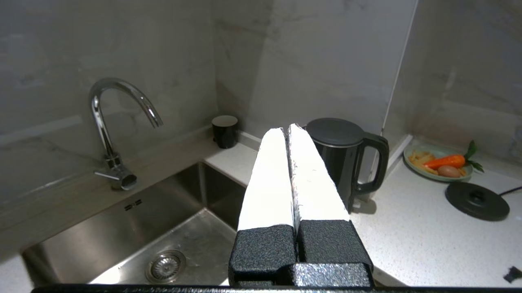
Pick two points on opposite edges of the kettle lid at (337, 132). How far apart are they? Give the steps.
Actual span ≈ 12.6 cm
Edges: (306, 126), (363, 137)
Span in the image = √((363 − 306)² + (137 − 126)²) = 58 px
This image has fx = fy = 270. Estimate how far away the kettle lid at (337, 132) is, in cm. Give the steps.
Distance from the camera = focal length × actual span / span in the image = 270 × 12.6 / 58 = 58.7 cm
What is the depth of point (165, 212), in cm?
86.2
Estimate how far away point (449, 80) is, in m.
0.833
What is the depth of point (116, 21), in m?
0.643
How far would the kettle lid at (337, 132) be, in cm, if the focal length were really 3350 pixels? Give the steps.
Distance from the camera = focal length × actual span / span in the image = 3350 × 12.6 / 58 = 727.8 cm
